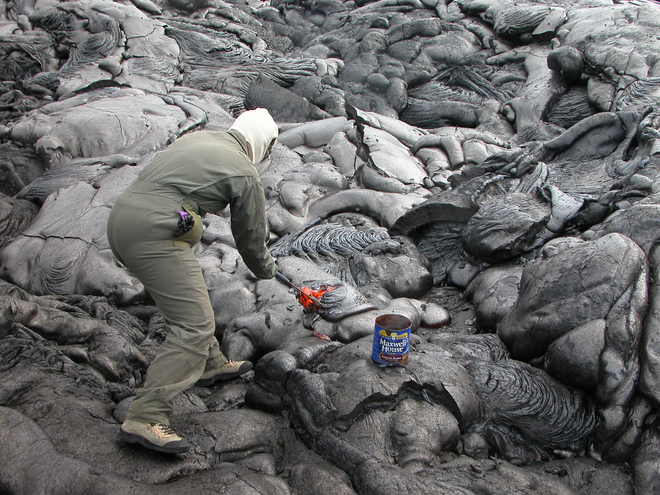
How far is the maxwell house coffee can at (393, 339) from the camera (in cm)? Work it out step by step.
Endpoints: (390, 314), (390, 362)
True size ≈ 27.6 cm
Size in the image = 362 - 314 = 48 px
Focal length ≈ 490 px
Depth = focal length × true size / size in the image = 490 × 27.6 / 48 = 281.8 cm
